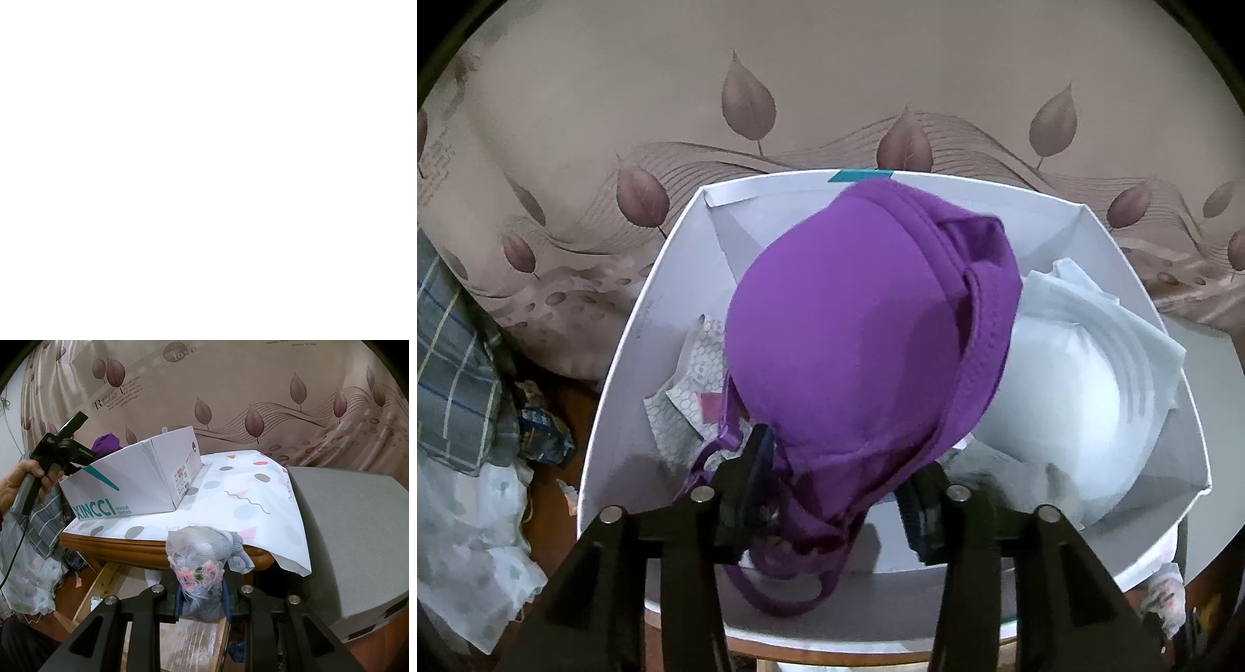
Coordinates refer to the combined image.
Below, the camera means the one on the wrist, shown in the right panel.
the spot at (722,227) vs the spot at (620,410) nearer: spot at (620,410)
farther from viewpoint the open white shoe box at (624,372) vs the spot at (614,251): spot at (614,251)
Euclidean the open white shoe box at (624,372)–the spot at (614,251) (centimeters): 31.9
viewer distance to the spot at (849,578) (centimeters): 14.7
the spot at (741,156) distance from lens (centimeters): 27.8
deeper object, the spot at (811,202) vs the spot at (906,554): spot at (811,202)
